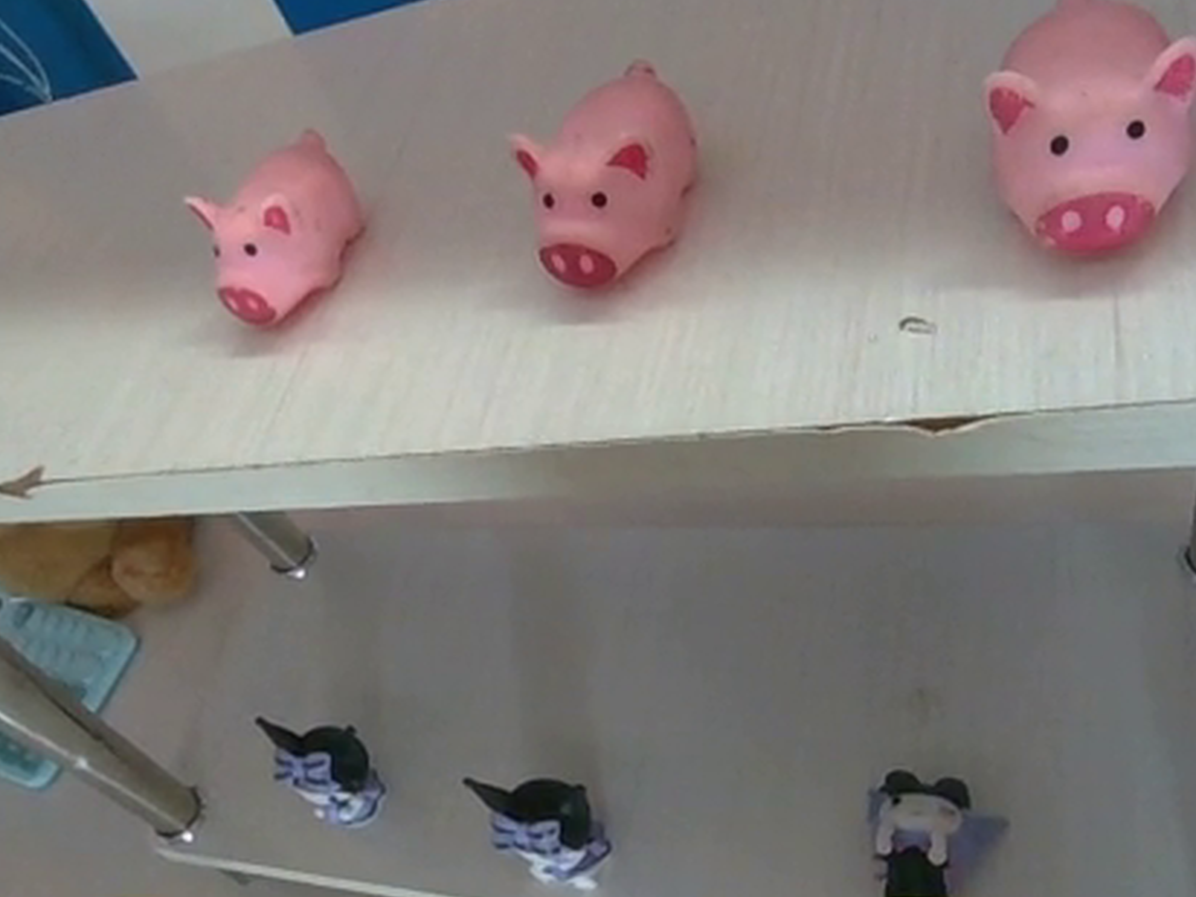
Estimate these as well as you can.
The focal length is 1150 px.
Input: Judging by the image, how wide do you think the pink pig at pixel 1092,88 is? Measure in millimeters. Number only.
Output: 35
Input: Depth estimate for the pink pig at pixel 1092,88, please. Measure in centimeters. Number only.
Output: 18.3
